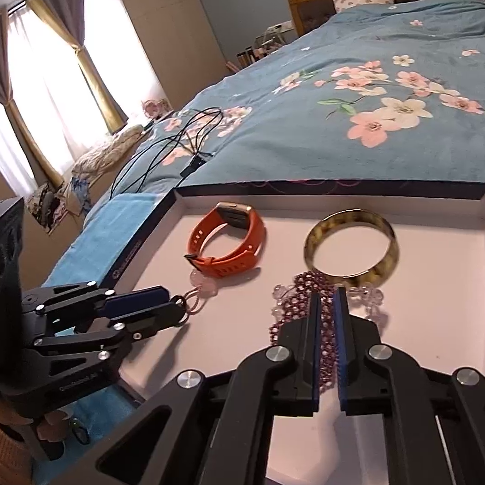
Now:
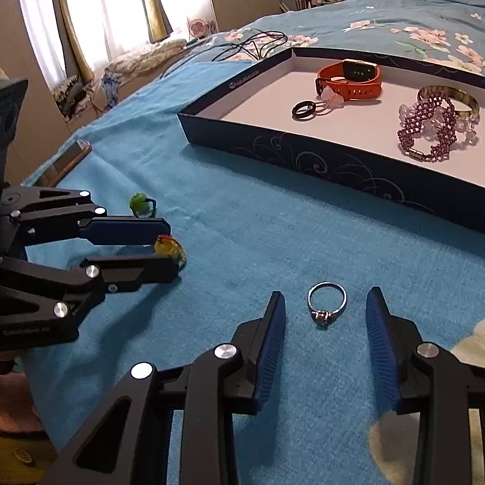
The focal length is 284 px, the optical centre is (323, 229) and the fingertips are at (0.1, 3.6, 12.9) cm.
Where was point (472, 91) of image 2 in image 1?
[386, 206]
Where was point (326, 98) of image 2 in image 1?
[198, 283]
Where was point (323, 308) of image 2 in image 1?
out of view
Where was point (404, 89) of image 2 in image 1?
[297, 226]
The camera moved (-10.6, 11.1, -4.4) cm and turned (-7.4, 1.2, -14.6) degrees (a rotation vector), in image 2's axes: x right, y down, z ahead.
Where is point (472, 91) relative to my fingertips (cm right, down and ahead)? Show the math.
Match in image 1: (386, 206)
Lens distortion: too large to triangulate
Depth ≈ 23.7 cm
Right of the camera ≈ 15.3 cm
Down from the camera ≈ -14.2 cm
From the fingertips = (right, down, depth) - fingertips = (15.3, -14.2, 23.7) - (0.1, 3.6, 12.9) = (15.2, -17.8, 10.8) cm
Between the fingers? no
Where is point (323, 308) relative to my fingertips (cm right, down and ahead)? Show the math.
Match in image 1: out of view, so can't triangulate
Depth ≈ 12.8 cm
Right of the camera = (x - centre x) * depth / focal length = (323 - 323) * 12.8 / 284 = 0.0 cm
Down from the camera = (y - centre y) * depth / focal length = (308 - 229) * 12.8 / 284 = 3.6 cm
From the fingertips = (right, down, depth) - fingertips = (0.0, 3.6, 12.8) - (0.1, 3.6, 12.9) = (-0.1, 0.0, -0.1) cm
Between the fingers? yes
